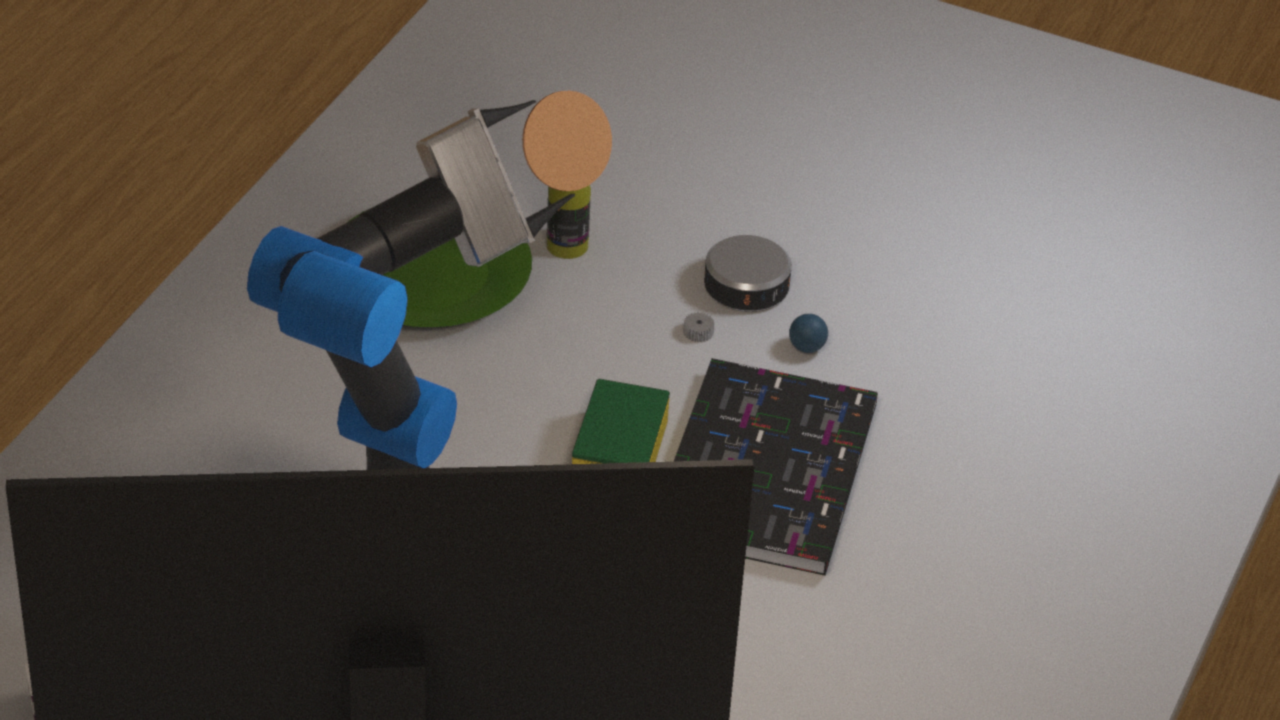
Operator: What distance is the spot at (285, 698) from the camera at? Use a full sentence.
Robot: The camera sees the spot at (285, 698) at a depth of 7.3 feet.
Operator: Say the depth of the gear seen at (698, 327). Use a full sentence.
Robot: The estimated depth of the gear seen at (698, 327) from the camera is 9.5 feet.
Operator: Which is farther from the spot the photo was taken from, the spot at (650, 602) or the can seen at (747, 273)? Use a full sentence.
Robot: Comparing the can seen at (747, 273) and the spot at (650, 602), the more distant object is the can seen at (747, 273).
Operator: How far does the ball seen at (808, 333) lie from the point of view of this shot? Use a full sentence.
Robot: The ball seen at (808, 333) appears at a camera distance of 9.4 feet.
